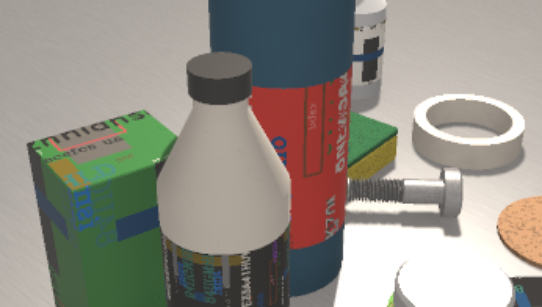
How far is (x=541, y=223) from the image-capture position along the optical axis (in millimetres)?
632

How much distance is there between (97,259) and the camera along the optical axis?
475 mm

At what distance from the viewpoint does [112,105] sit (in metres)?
0.81

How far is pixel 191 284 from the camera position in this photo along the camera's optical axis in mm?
416

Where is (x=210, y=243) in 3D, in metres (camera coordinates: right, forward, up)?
(-0.028, 0.399, -0.043)

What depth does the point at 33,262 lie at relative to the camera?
601 millimetres

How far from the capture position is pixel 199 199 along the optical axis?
0.39 meters

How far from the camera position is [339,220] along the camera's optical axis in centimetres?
56.0

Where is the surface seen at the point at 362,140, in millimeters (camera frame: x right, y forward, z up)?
(75, 690, 11)

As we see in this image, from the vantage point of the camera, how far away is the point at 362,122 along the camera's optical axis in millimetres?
716

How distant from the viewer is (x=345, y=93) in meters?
0.51
